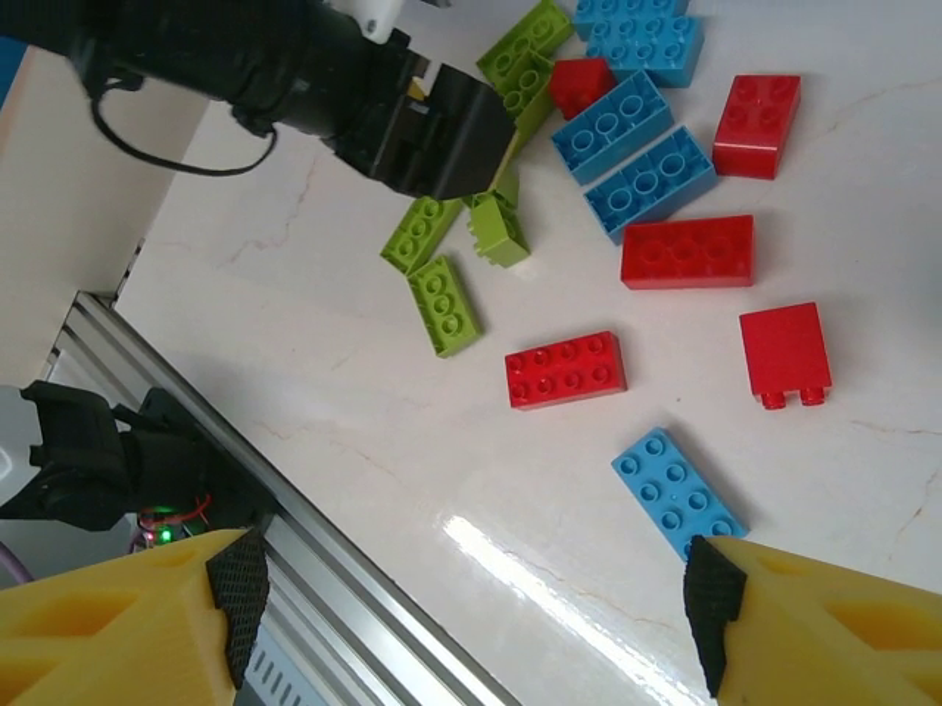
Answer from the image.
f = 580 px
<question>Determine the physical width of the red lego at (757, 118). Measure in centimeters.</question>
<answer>Roughly 3.4 cm.</answer>
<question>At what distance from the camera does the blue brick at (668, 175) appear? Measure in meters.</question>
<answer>Roughly 0.307 m.</answer>
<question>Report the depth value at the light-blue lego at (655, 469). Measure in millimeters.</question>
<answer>Roughly 286 mm.</answer>
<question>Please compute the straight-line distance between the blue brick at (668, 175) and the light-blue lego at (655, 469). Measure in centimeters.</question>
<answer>Roughly 15.5 cm.</answer>
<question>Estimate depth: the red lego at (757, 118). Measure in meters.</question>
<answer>Roughly 0.293 m.</answer>
